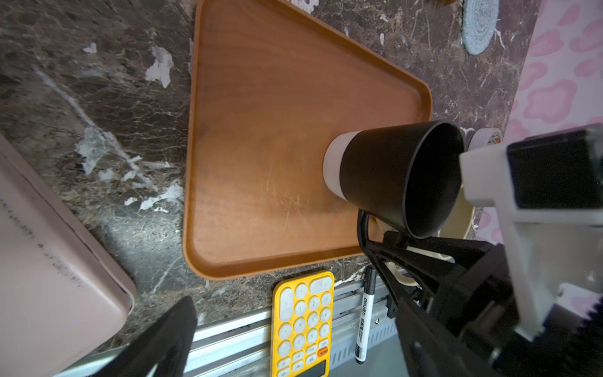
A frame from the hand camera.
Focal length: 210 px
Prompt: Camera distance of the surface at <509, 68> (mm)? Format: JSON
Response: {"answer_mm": 439}

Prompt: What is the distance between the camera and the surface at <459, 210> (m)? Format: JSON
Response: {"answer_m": 0.260}

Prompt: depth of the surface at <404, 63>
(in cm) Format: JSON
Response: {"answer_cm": 27.3}

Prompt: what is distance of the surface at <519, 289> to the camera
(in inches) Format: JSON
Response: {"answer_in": 4.1}

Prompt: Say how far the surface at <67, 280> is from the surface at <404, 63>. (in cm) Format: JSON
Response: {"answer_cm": 37.1}

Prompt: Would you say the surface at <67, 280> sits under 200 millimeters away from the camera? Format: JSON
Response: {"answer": true}

